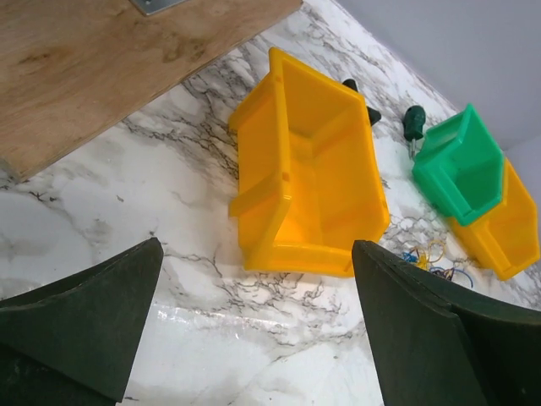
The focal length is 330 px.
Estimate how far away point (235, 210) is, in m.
0.281
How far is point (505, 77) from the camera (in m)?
0.700
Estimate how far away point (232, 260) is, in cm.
27.5
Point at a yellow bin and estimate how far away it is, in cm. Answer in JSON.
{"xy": [310, 198], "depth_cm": 35.3}
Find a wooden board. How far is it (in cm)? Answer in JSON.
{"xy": [83, 63], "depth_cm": 24.0}
